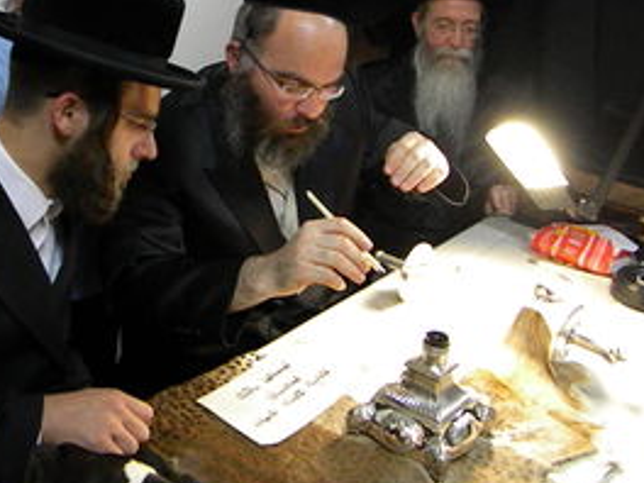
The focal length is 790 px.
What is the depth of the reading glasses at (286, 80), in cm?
129.0
